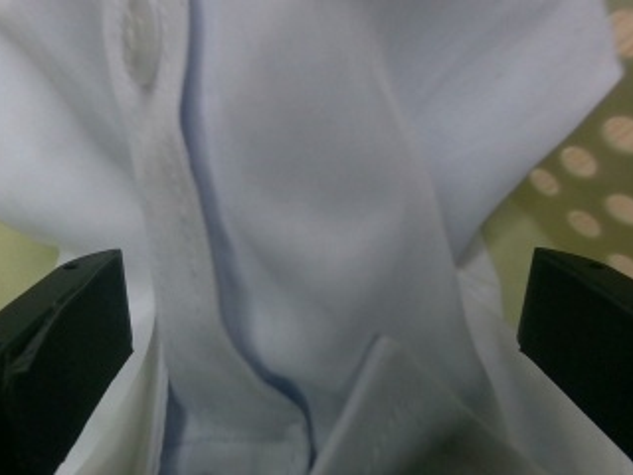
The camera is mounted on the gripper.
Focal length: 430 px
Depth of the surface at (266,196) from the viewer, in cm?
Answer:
4.7 cm
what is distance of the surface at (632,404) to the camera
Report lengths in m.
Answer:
0.071 m
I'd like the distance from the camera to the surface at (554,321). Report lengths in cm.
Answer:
8.4 cm
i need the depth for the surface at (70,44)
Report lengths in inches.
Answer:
3.1 in
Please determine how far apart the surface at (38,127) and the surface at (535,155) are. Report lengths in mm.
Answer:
120 mm
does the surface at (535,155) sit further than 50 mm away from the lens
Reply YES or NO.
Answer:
YES
